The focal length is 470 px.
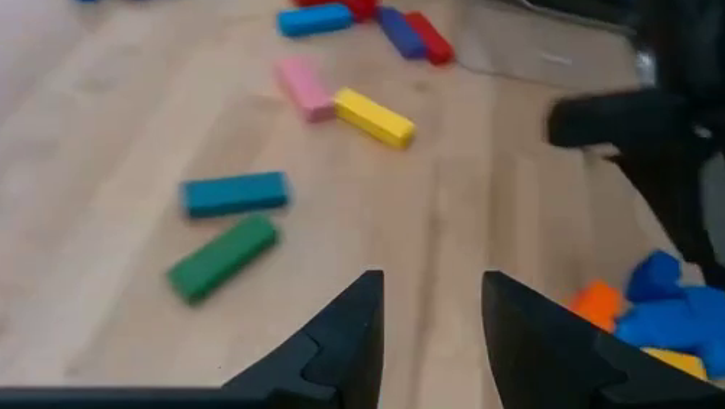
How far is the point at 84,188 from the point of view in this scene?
13.26 inches

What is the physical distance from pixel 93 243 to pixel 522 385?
0.310 m

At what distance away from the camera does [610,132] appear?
0.226 m

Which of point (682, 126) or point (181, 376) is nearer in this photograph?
point (682, 126)

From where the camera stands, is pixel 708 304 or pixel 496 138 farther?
pixel 496 138

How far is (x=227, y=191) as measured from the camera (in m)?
0.336

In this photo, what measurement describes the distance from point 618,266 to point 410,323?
0.182 metres

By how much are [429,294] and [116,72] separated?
12.77 inches

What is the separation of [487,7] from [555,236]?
0.340 metres

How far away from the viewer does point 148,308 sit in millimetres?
291

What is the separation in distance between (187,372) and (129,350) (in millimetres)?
36

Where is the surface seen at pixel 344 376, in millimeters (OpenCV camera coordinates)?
(-2, 23, 62)

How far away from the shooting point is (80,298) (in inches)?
11.39

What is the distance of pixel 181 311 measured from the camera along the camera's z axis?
0.959 ft

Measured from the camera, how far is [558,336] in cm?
7.0

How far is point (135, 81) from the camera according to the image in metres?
0.410

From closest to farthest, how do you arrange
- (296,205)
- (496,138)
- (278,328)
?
(278,328) < (296,205) < (496,138)

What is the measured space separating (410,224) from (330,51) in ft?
0.716

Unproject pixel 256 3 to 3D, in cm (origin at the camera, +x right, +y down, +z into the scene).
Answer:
(-11.2, -21.3, 50.8)

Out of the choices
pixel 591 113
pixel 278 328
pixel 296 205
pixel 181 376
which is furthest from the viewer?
pixel 296 205

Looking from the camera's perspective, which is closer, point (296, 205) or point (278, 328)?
point (278, 328)

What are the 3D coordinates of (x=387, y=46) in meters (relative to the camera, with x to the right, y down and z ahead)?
(0.027, -0.166, 0.496)

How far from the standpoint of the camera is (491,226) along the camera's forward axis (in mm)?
367
